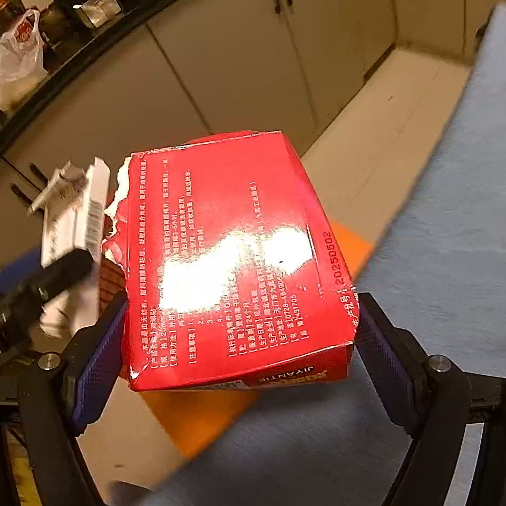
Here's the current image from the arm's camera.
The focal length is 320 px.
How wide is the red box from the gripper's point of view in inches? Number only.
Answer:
3.1
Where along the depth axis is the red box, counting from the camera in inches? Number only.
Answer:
4.2
